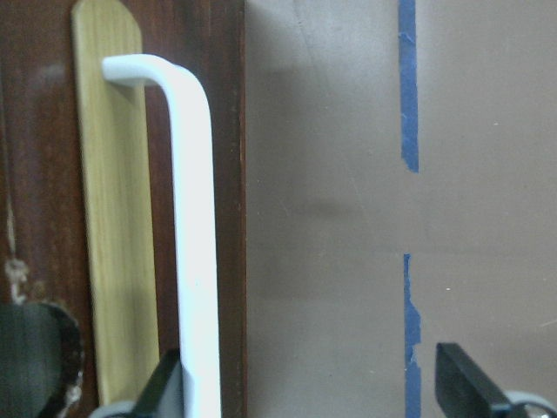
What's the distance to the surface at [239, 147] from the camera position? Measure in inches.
11.0
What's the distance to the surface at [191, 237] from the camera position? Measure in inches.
4.8
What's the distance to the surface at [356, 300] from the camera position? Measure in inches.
10.8
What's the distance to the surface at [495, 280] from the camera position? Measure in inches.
9.6
